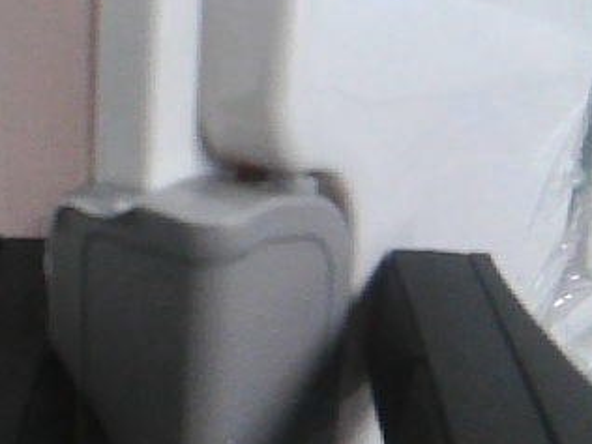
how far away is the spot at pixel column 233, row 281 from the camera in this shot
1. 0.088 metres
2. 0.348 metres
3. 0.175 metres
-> 1
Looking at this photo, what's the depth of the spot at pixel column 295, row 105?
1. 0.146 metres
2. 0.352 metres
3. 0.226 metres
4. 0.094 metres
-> 4
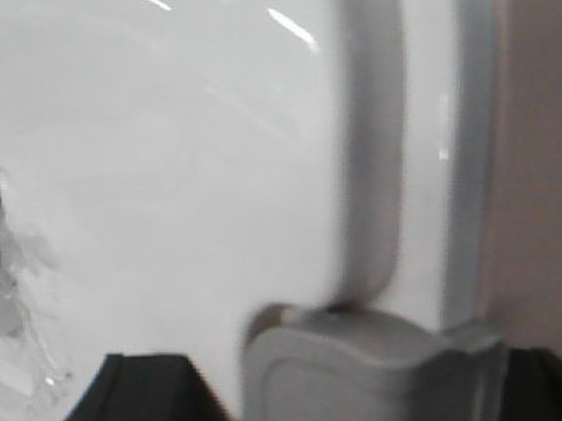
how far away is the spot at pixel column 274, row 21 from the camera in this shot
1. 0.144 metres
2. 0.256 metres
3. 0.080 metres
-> 3
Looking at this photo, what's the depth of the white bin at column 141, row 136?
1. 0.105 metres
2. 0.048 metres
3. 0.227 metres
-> 1
